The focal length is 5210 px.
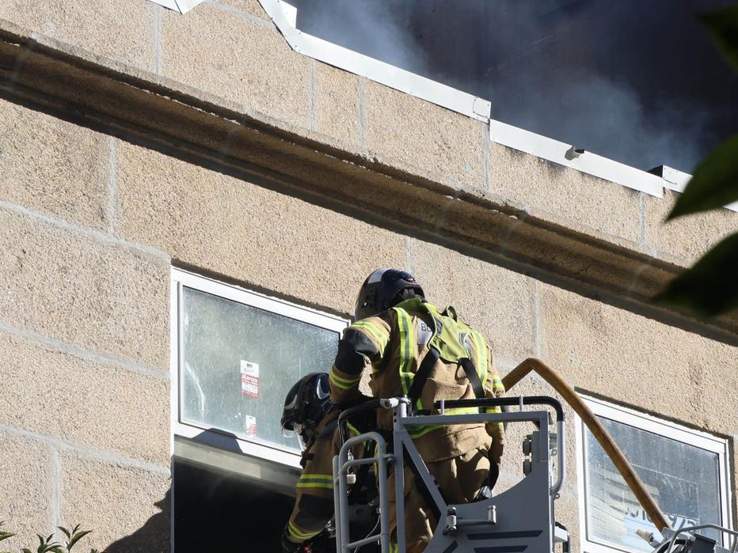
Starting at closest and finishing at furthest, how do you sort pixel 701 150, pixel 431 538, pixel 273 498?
pixel 431 538 < pixel 273 498 < pixel 701 150

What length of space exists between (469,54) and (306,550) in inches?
610

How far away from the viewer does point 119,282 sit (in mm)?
22034

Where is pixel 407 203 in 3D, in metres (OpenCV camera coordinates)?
(0.18, -0.34, 24.27)

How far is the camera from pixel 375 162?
23.8 metres

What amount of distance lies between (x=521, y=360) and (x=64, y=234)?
3.42 m

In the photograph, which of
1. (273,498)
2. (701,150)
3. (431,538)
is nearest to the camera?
(431,538)

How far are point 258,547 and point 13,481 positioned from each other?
80.7 inches

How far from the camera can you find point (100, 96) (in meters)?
22.4

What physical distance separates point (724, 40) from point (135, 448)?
53.0ft

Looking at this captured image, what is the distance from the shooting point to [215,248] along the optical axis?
22832 mm

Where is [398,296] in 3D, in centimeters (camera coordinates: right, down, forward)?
(12, 8, 2095)

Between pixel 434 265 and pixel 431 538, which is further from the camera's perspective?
pixel 434 265

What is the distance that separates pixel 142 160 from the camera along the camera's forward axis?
2271 cm

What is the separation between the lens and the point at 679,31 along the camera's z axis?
33.6 metres

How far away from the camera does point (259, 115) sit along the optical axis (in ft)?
75.9

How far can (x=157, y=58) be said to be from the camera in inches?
905

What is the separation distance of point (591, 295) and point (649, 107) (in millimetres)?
8039

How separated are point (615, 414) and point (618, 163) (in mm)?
1741

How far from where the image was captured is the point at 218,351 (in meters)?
22.6

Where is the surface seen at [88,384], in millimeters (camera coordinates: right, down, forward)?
(-1156, 443, 21435)

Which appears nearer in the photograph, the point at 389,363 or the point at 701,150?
the point at 389,363

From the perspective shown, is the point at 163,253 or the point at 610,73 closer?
the point at 163,253
